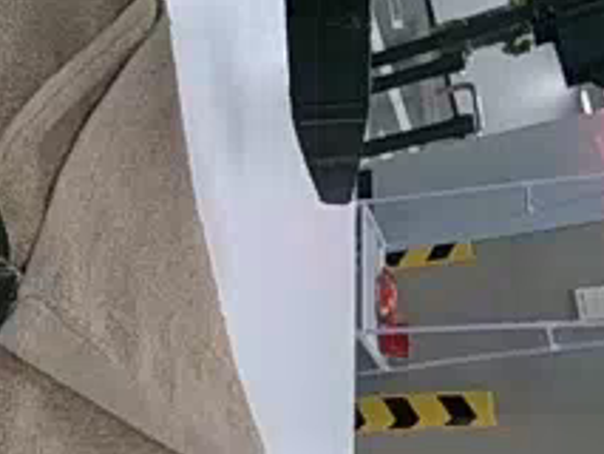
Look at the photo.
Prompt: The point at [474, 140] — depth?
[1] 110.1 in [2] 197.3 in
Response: 1

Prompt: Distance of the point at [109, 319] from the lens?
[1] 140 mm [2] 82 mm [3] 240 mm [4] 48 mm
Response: 3

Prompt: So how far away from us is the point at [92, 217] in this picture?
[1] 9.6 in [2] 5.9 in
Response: 1

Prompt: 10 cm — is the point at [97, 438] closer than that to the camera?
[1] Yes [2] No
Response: 2

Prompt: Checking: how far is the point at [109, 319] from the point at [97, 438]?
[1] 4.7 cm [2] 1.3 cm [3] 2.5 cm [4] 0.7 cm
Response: 1

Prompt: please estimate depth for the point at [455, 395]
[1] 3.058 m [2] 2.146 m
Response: 2

